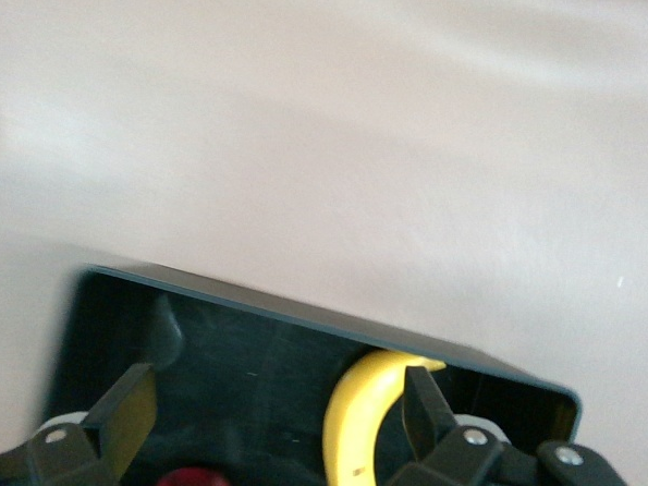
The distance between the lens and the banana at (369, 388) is 12.1 inches.
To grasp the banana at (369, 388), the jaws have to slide right.
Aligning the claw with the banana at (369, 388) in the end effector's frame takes 2.2 inches to the right and 2.6 inches down.
